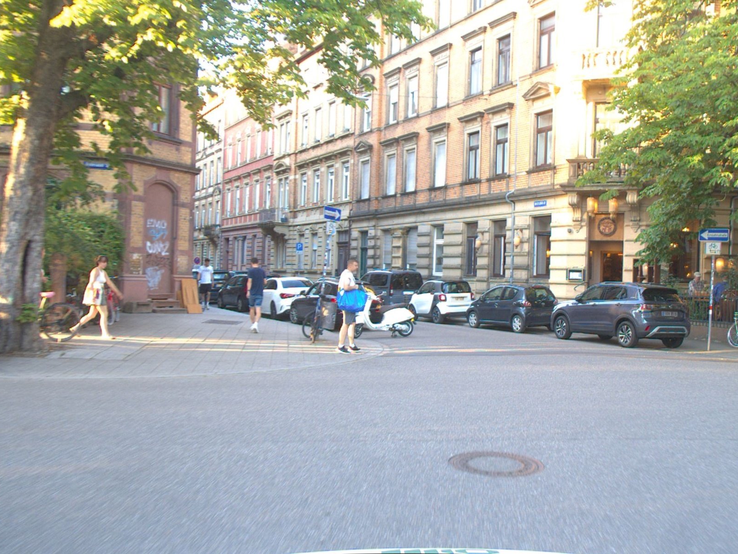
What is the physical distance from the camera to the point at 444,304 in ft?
87.5

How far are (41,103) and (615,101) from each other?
38.5 ft

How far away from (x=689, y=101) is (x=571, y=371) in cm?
628

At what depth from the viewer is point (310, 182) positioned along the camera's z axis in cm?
4816

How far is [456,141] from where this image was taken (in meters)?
32.7

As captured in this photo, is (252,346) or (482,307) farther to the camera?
(482,307)

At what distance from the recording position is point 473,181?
31731 millimetres

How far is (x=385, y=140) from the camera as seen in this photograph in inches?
1528

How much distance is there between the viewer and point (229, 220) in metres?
64.3

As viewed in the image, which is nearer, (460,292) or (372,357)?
(372,357)

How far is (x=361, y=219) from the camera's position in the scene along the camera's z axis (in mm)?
40689

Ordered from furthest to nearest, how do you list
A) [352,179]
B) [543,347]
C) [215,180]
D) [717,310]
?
[215,180] > [352,179] > [717,310] > [543,347]

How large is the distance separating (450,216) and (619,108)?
54.8 feet

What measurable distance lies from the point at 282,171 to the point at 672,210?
3606 centimetres

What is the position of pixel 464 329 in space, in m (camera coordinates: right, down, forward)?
(2.97, 1.55, 23.01)

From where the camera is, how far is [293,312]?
79.4 feet

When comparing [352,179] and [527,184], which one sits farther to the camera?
[352,179]

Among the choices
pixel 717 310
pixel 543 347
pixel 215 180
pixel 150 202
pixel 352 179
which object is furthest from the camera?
pixel 215 180

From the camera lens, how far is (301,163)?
4877 cm

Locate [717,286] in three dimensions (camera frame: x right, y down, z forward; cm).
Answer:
(990, 25, 2079)

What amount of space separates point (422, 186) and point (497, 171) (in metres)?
5.79

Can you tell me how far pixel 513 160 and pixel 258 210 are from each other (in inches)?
1288

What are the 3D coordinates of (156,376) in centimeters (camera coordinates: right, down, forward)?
(-319, 143, 1135)
